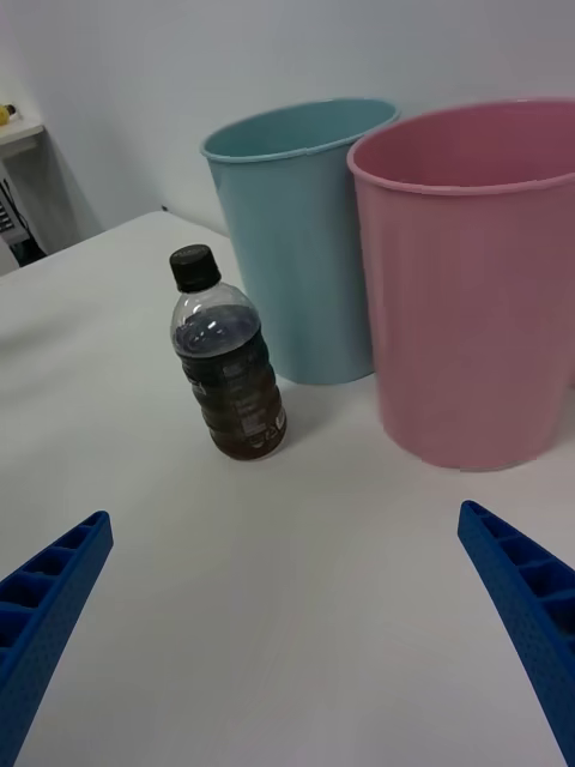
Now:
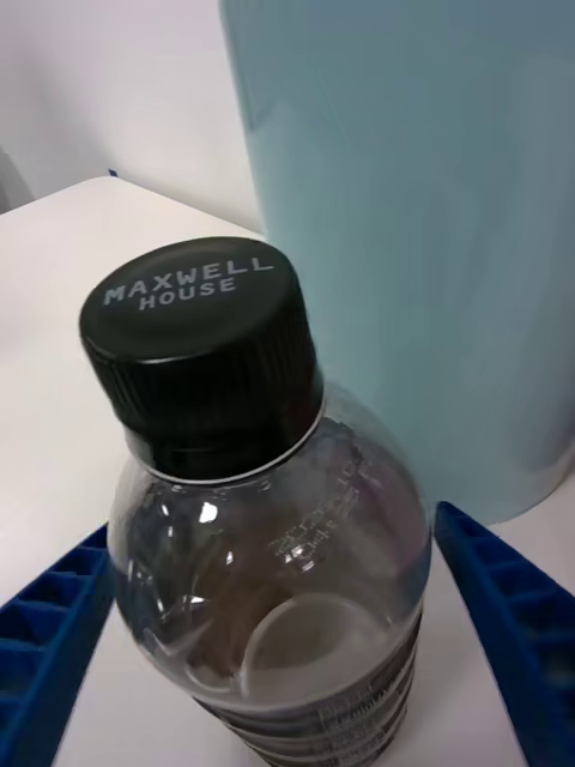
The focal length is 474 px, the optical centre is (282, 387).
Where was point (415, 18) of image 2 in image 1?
[252, 186]
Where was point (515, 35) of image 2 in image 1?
[277, 190]
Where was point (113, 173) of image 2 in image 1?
[164, 208]
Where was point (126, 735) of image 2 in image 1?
[168, 456]
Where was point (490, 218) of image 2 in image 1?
[290, 238]
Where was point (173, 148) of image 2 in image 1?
[204, 194]
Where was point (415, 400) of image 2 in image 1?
[288, 311]
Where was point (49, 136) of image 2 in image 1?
[119, 181]
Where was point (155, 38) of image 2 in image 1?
[193, 131]
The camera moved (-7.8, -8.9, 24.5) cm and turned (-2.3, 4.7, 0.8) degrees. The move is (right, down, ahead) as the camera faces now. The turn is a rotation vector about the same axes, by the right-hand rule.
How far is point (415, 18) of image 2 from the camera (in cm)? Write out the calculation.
Match in image 1: (252, 186)
Lens distortion: too large to triangulate
Depth by eye: about 9.2 cm
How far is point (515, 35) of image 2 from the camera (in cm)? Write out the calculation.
Match in image 1: (277, 190)
Lens distortion: too large to triangulate
Depth by eye: about 8.9 cm
